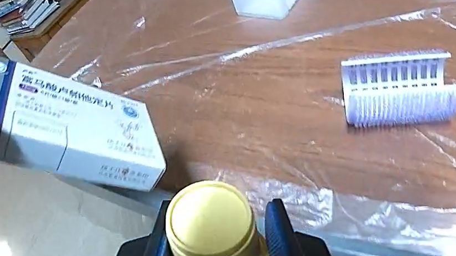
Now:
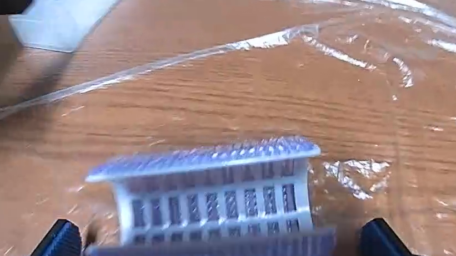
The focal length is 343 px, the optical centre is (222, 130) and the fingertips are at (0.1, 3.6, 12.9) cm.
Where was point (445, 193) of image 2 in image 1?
out of view
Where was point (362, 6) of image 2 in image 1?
out of view
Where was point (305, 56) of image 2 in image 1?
[434, 26]
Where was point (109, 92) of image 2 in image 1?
[318, 42]
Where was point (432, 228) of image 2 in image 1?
out of view
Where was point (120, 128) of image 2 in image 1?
[329, 60]
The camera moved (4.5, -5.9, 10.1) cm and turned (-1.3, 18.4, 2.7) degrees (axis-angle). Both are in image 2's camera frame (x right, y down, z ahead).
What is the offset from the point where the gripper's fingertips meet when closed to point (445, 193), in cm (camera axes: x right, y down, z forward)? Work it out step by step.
Same point in image 1: out of view, so can't triangulate
Depth ~ 11.8 cm
Right of the camera ~ 9.2 cm
Down from the camera ~ 2.6 cm
Offset = (right, down, depth) - fingertips = (9.2, 2.6, 11.8) - (0.1, 3.6, 12.9) = (9.1, -1.0, -1.1) cm
Between the fingers? no
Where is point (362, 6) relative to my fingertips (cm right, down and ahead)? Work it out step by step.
Same point in image 1: out of view, so can't triangulate
Depth ~ 19.1 cm
Right of the camera ~ 8.8 cm
Down from the camera ~ -7.8 cm
Offset = (right, down, depth) - fingertips = (8.8, -7.8, 19.1) - (0.1, 3.6, 12.9) = (8.7, -11.4, 6.2) cm
Between the fingers? no
